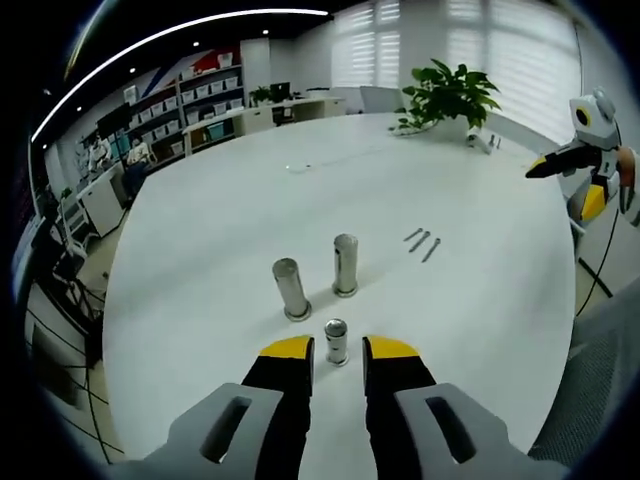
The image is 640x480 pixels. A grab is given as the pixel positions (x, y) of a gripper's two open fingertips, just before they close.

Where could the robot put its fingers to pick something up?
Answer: [[312, 345], [361, 344]]

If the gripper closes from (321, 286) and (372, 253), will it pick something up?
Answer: Yes

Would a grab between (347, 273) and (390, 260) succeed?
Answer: No

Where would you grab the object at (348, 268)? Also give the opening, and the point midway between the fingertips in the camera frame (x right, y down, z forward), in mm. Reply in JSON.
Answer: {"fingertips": [[323, 266], [368, 267]], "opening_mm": 41, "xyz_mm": [11, 20, 192]}

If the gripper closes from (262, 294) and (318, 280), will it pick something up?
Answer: Yes

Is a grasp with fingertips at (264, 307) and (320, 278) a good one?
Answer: Yes

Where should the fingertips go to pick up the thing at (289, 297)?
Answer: [[263, 293], [319, 286]]

